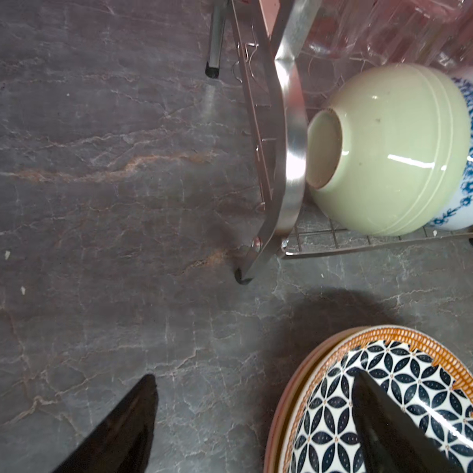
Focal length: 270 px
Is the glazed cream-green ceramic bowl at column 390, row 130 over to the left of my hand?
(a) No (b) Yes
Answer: (a)
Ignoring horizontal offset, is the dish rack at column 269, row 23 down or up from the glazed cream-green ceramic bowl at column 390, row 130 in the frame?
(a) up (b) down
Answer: (a)
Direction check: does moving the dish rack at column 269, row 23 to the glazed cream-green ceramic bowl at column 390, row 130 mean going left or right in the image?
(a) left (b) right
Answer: (b)
